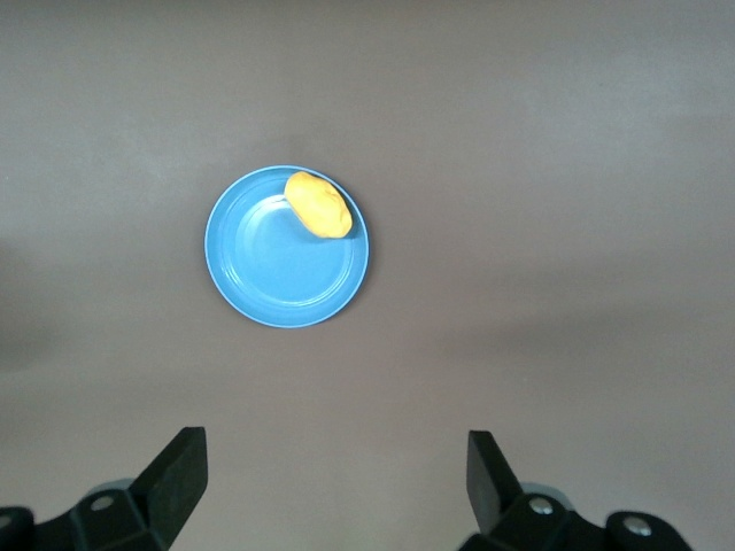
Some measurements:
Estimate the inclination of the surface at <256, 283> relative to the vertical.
88 deg
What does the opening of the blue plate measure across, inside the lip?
18 centimetres
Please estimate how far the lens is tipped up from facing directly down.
9 deg
